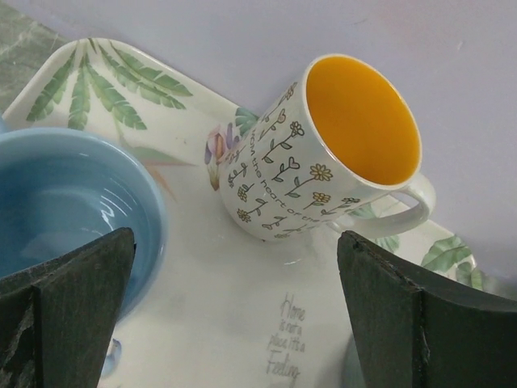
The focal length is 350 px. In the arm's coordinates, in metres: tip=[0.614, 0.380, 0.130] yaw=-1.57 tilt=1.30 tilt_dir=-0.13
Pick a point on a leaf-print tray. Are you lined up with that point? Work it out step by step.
Leaf-print tray: pixel (142, 89)
Going straight down, the gripper lands at: (176, 275)
Error right in the picture ≈ -0.039 m
Error up in the picture ≈ 0.142 m
Picture right, in the arm's axes = (cos(yaw), sin(yaw)) = (cos(-1.57), sin(-1.57)) = (0.001, -1.000)
Picture up, in the arm's axes = (-sin(yaw), cos(yaw)) = (1.000, 0.001)
Move = error right × picture right + error up × picture up = -0.039 × (0.001, -1.000) + 0.142 × (1.000, 0.001) = (0.142, 0.039) m
Target = tip + move = (0.614, 0.380) + (0.142, 0.039) = (0.756, 0.419) m
Distance to move = √(0.142² + 0.039²) = 0.147 m
Lined up (within 0.02 m)? 0.147 ≥ 0.02, so no
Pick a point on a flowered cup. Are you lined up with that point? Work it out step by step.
Flowered cup: pixel (320, 145)
Going straight down, the gripper lands at: (176, 275)
Error right in the picture ≈ 0.040 m
Error up in the picture ≈ 0.048 m
Picture right, in the arm's axes = (cos(yaw), sin(yaw)) = (cos(-1.57), sin(-1.57)) = (0.001, -1.000)
Picture up, in the arm's axes = (-sin(yaw), cos(yaw)) = (1.000, 0.001)
Move = error right × picture right + error up × picture up = 0.040 × (0.001, -1.000) + 0.048 × (1.000, 0.001) = (0.048, -0.040) m
Target = tip + move = (0.614, 0.380) + (0.048, -0.040) = (0.662, 0.340) m
Distance to move = √(0.048² + (-0.040)²) = 0.062 m
Lined up (within 0.02 m)? 0.062 ≥ 0.02, so no
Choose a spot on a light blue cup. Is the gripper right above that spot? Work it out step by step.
Light blue cup: pixel (36, 218)
Going straight down, the gripper lands at: (176, 275)
Error right in the picture ≈ -0.088 m
Error up in the picture ≈ 0.026 m
Picture right, in the arm's axes = (cos(yaw), sin(yaw)) = (cos(-1.57), sin(-1.57)) = (0.001, -1.000)
Picture up, in the arm's axes = (-sin(yaw), cos(yaw)) = (1.000, 0.001)
Move = error right × picture right + error up × picture up = -0.088 × (0.001, -1.000) + 0.026 × (1.000, 0.001) = (0.026, 0.088) m
Target = tip + move = (0.614, 0.380) + (0.026, 0.088) = (0.640, 0.468) m
Distance to move = √(0.026² + 0.088²) = 0.092 m
Lined up (within 0.02 m)? 0.092 ≥ 0.02, so no
